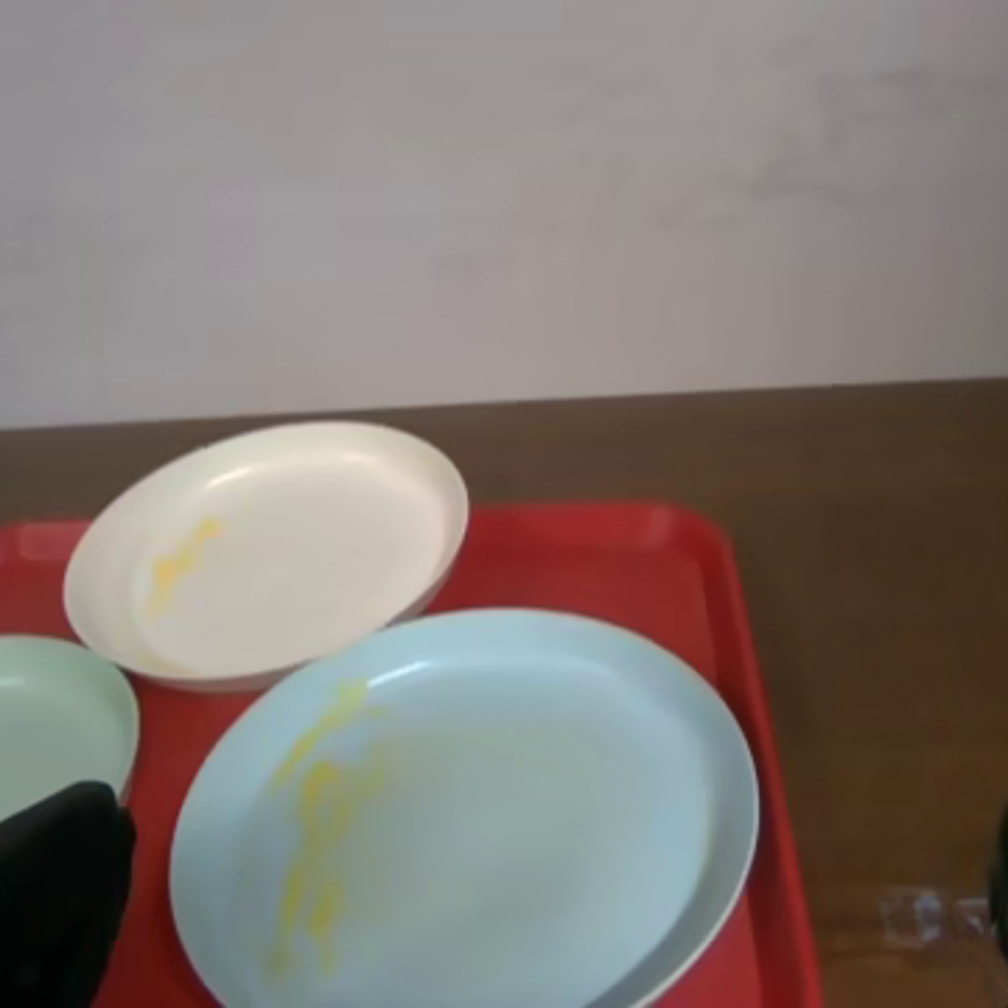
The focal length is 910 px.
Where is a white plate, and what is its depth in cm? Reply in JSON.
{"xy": [267, 550], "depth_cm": 45.5}
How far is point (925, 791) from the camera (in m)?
0.31
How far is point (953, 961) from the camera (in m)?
0.25
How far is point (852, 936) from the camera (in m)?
0.26
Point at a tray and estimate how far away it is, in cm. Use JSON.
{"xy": [746, 673], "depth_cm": 34.8}
